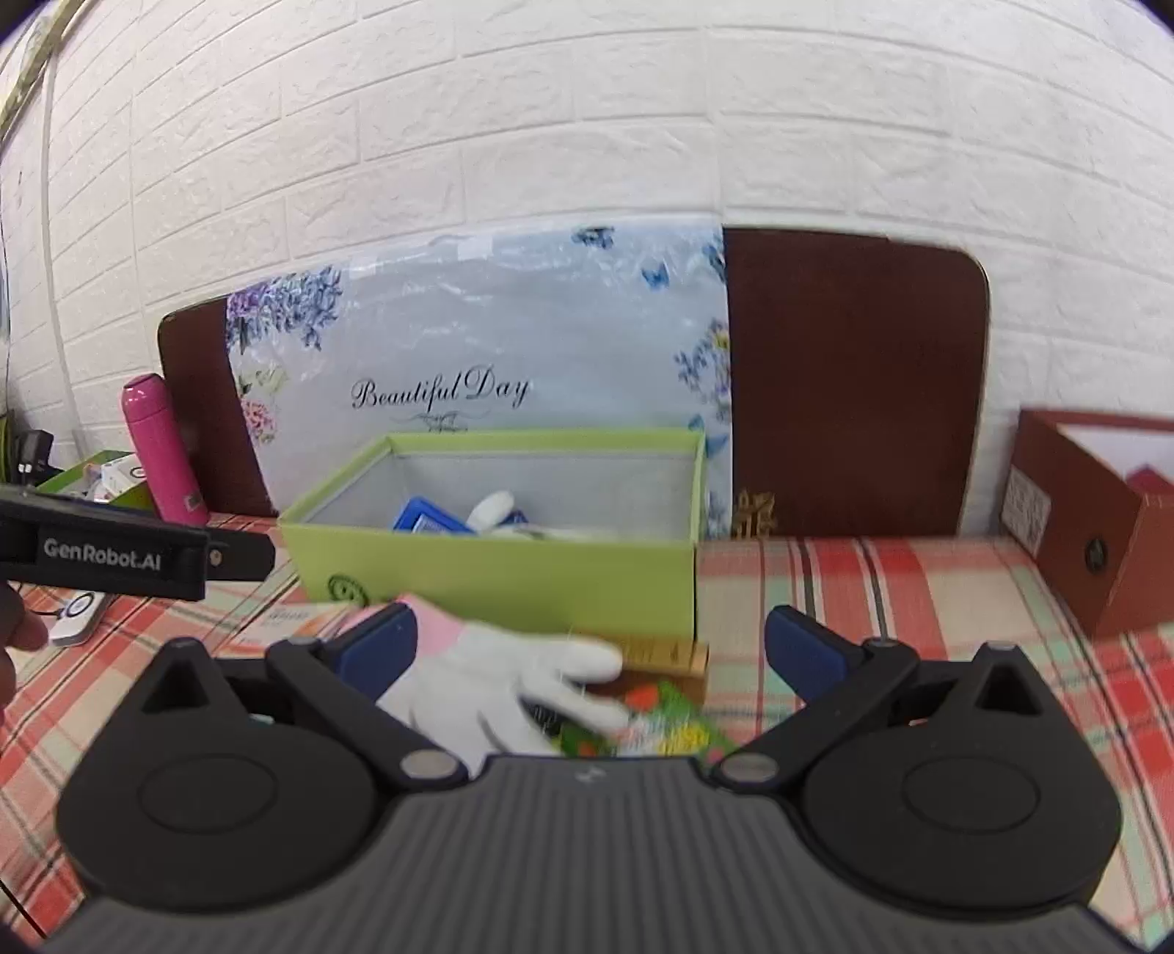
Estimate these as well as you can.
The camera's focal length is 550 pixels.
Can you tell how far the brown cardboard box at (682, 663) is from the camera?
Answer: 10.9 in
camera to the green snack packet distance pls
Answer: 9.2 in
